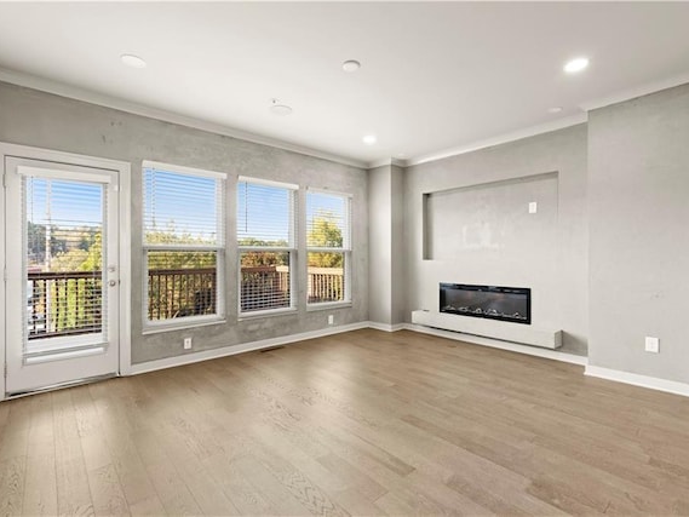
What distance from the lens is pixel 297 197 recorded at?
17.2 feet

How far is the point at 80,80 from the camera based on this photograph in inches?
125

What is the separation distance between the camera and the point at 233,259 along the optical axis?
446 cm

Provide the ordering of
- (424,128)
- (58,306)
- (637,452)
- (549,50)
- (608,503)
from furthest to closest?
(424,128)
(58,306)
(549,50)
(637,452)
(608,503)

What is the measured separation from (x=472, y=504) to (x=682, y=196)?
323 centimetres

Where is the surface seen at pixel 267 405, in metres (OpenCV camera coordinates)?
(-0.63, 1.19, 2.92)

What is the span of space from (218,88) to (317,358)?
3.02 meters

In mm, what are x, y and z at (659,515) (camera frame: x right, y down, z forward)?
(1454, 1186, 1691)

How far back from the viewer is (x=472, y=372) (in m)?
3.78

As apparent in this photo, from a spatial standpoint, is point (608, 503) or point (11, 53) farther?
point (11, 53)

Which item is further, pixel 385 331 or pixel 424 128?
pixel 385 331

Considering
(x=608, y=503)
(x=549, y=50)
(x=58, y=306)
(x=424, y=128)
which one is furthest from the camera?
(x=424, y=128)

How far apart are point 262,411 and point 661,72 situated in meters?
4.31

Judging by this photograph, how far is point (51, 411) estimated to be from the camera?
9.20ft

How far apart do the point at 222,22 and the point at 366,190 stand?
395 centimetres

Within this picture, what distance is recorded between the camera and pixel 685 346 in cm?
317

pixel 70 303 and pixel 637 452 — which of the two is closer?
pixel 637 452

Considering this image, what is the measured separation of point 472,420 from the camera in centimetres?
265

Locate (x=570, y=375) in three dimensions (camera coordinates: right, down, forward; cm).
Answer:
(227, 118, 367)

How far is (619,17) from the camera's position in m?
2.38

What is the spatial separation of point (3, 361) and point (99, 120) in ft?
7.59

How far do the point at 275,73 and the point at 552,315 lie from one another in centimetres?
400

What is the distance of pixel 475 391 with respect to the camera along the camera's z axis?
3233 mm
